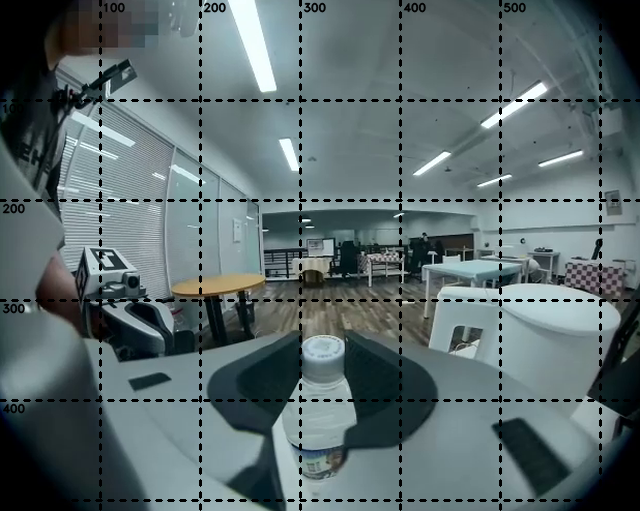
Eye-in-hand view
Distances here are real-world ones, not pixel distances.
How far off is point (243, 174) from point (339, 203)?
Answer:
2.8 m
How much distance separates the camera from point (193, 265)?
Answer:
1.8 m
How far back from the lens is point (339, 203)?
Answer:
4.6 m
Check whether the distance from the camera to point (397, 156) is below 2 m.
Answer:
No
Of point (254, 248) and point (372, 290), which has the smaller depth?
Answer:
Point (372, 290)
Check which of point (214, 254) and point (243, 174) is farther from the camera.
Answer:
Point (243, 174)
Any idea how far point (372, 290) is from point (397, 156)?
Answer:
3.8 m
